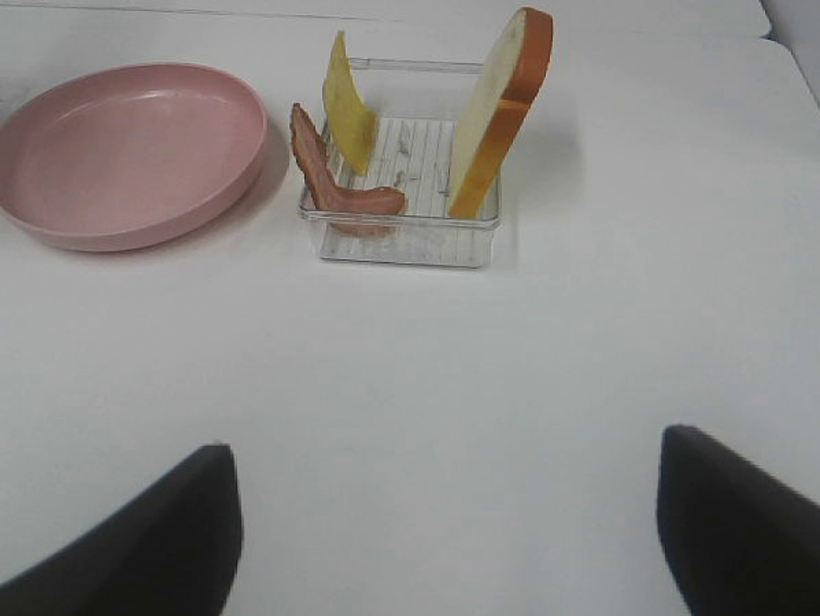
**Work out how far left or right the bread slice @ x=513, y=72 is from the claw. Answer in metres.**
0.053 right

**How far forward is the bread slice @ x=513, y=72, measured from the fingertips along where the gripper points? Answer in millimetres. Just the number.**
343

